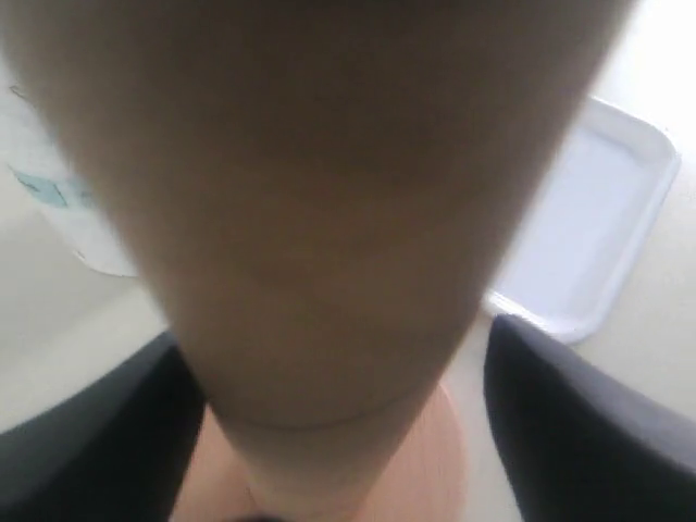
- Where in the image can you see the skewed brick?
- Skewed brick not visible
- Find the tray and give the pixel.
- 587,218
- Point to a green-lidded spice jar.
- Can't see any green-lidded spice jar
